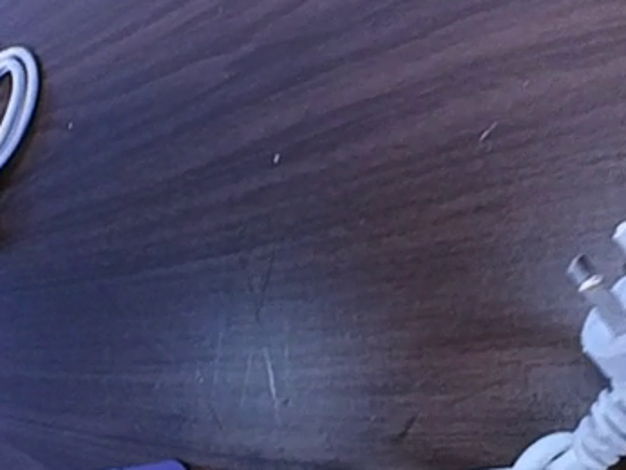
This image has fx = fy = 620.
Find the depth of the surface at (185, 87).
271 mm

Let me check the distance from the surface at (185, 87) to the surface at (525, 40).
152 mm

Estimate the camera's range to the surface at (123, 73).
300 mm

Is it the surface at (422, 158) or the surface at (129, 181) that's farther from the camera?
the surface at (129, 181)

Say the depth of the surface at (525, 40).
187 mm

